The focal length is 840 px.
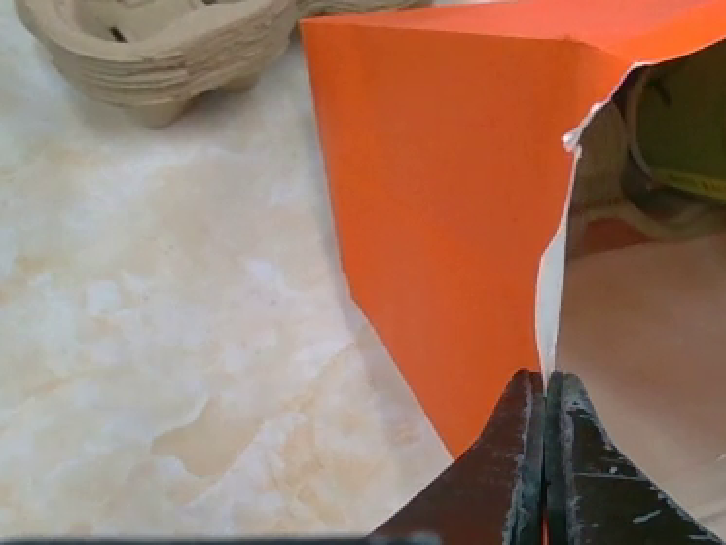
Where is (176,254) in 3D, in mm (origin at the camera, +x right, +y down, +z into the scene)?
(-79, -8, 398)

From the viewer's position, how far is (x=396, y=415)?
0.36 meters

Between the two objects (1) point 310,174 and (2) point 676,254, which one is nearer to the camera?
(2) point 676,254

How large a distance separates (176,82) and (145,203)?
64mm

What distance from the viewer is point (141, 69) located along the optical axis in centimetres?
36.3

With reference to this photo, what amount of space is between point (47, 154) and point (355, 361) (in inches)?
6.77

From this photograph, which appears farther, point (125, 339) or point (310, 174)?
point (310, 174)

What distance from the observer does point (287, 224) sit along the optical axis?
0.41 metres

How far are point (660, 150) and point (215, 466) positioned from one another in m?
0.22

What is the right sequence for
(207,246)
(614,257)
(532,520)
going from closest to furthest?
1. (532,520)
2. (614,257)
3. (207,246)

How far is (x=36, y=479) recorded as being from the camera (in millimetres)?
350

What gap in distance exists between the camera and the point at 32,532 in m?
0.34

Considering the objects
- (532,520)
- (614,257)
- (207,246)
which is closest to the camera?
(532,520)

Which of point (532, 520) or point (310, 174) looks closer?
point (532, 520)

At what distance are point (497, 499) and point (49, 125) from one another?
15.22 inches

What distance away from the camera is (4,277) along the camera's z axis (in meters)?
0.39

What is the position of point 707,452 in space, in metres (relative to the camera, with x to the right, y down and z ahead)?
(0.148, 0.078, 0.342)

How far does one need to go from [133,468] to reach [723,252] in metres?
0.27

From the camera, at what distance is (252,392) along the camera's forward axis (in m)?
0.37

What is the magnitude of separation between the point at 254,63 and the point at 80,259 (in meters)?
0.11

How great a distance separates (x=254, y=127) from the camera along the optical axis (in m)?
0.43

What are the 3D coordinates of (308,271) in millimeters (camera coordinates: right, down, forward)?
(-22, 0, 394)

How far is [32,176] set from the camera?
416 millimetres
